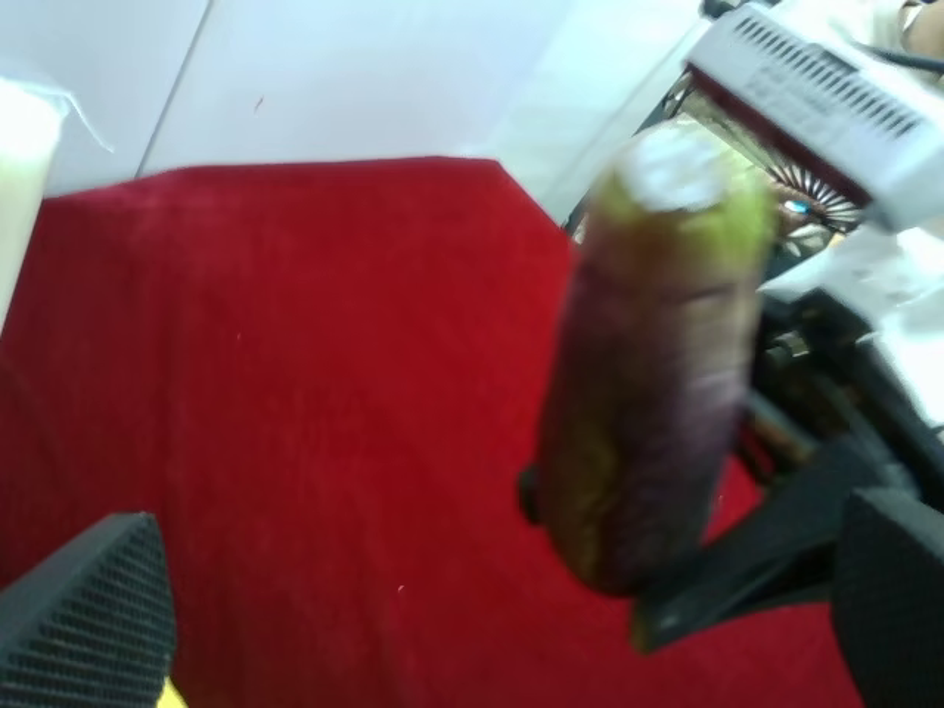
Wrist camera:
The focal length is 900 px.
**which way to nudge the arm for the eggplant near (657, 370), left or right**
Right, that's it.

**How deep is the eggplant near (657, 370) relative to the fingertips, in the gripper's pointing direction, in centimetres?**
About 4.2 cm.

